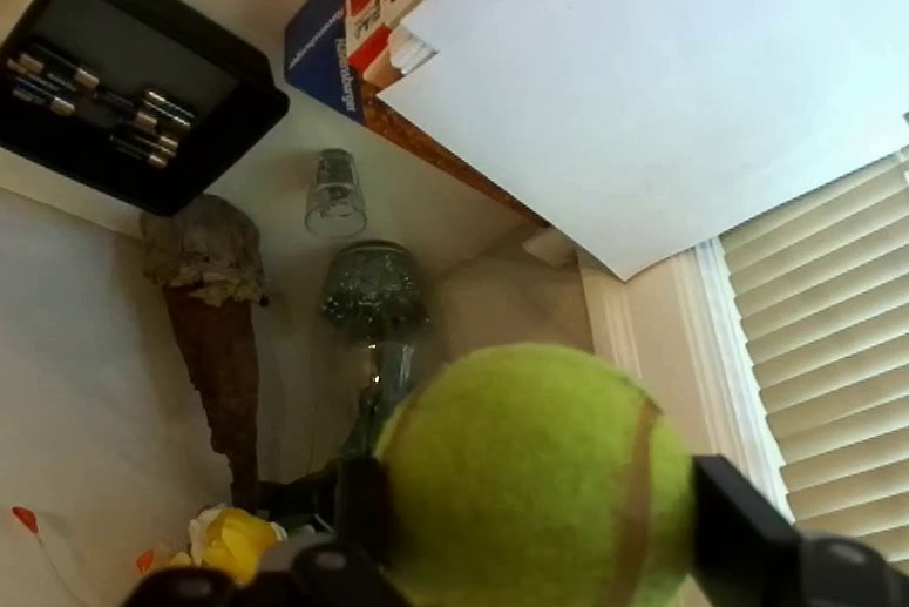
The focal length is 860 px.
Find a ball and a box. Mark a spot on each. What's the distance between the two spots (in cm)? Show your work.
Ball: at (533, 492), depth ≈ 14.1 cm
Box: at (239, 128), depth ≈ 65.3 cm
Difference across the image ≈ 25.4 cm
Depth difference = 65.3 - 14.1 = 51.2 cm
Total distance = √(difference across the image² + depth difference²) = √(25.4² + 51.2²) = 57.2 cm
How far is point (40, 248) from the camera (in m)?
0.74
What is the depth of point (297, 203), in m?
0.79
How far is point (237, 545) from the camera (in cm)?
58.2
